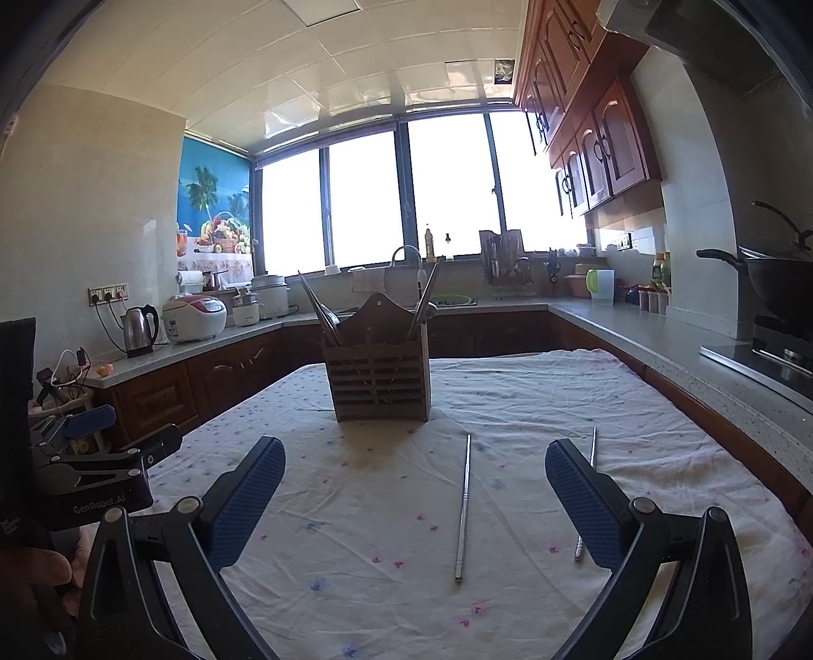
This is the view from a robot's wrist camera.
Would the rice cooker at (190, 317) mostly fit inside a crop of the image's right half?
No
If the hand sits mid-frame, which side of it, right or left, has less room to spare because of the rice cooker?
Left
